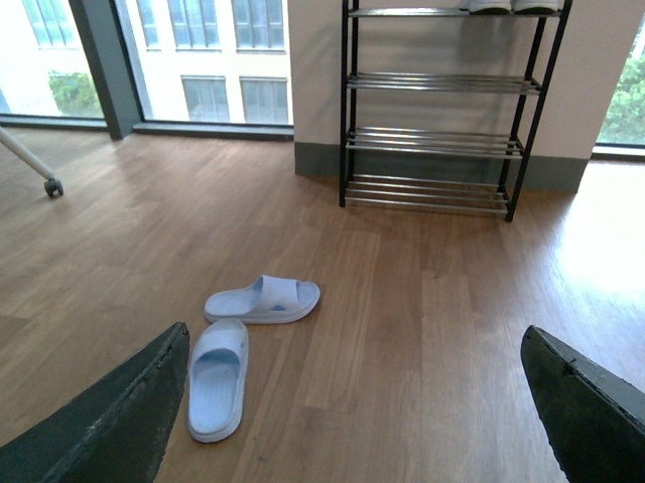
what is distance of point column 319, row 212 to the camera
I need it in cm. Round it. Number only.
121
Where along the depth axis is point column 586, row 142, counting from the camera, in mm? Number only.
1174
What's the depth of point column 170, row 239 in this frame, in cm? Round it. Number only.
108
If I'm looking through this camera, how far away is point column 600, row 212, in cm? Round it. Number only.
119
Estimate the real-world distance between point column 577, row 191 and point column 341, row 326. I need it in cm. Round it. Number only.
102
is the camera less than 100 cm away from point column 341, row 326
yes
